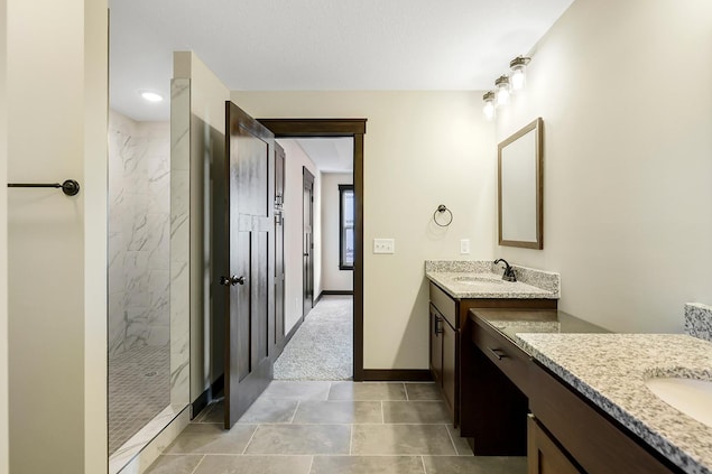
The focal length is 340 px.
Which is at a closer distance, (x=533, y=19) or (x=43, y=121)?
(x=43, y=121)

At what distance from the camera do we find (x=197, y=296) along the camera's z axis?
233 cm

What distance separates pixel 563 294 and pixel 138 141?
4.00 meters

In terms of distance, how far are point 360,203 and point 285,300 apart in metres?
1.52

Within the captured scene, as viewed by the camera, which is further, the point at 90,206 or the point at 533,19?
the point at 533,19

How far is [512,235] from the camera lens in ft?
8.24

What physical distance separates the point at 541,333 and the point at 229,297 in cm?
172

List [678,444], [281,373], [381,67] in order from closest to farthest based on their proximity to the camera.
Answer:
[678,444] < [381,67] < [281,373]

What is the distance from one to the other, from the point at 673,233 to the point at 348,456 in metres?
1.81

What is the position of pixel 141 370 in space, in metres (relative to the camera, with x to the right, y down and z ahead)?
(-1.83, 1.14, 2.93)

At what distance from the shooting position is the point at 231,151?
217 cm

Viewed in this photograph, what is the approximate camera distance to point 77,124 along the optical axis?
1.27m

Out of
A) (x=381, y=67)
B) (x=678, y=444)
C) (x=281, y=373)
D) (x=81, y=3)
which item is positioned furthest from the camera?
(x=281, y=373)

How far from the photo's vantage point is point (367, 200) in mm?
2886

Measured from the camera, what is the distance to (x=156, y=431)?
75.8 inches

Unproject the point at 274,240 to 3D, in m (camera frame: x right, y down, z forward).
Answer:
(-0.71, 0.03, 2.98)

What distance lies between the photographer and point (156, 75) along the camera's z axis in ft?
8.71

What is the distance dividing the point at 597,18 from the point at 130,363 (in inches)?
162

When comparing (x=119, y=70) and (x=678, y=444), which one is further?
(x=119, y=70)

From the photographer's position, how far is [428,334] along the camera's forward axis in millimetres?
2870

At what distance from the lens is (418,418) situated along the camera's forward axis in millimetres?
2272

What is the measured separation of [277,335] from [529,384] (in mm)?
2527

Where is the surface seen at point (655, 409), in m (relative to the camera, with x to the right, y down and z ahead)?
(0.58, 0.33, 0.66)
